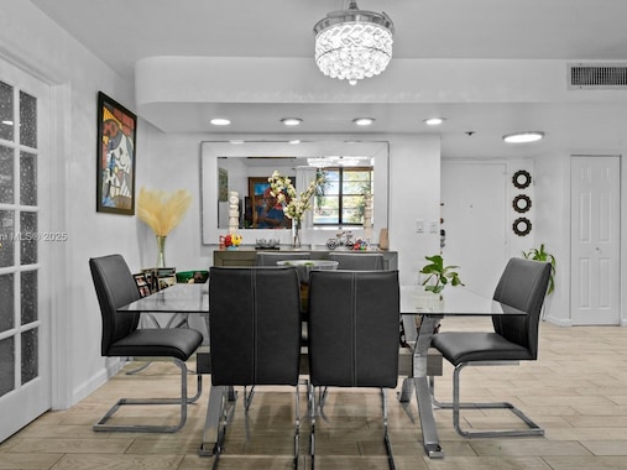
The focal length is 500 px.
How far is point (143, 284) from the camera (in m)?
3.99
